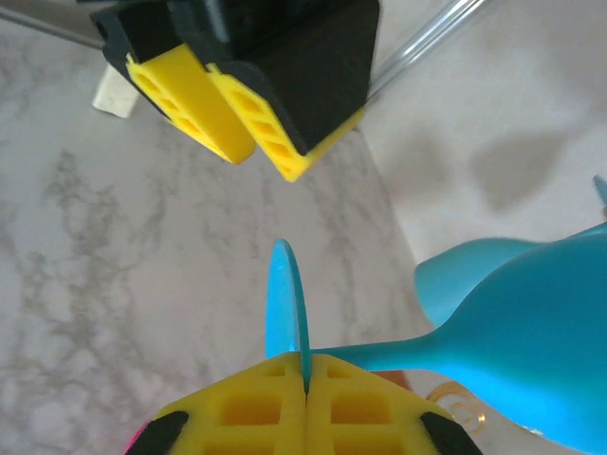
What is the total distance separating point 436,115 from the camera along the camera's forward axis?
28.24 inches

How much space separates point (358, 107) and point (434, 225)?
0.627m

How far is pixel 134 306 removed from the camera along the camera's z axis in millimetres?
356

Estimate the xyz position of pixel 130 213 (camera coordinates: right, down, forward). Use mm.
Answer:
(-184, -18, 396)

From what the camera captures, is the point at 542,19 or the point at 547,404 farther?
the point at 542,19

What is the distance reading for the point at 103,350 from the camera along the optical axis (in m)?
0.323

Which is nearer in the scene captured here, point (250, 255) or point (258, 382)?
point (258, 382)

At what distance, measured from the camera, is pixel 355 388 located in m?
0.073

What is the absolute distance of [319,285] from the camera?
0.535 m

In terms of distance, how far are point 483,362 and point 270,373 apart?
72 mm

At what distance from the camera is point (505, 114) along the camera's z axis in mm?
628

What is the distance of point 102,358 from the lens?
12.57 inches

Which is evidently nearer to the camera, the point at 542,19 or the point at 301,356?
the point at 301,356

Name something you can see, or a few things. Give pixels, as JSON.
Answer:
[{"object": "blue wine glass", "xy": [531, 351]}]

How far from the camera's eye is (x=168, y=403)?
0.337 metres

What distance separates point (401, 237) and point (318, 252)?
0.256 m

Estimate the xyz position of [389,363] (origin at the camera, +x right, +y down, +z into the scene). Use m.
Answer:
(0.027, 0.042, 0.117)

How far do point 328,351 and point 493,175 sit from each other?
62.3 centimetres
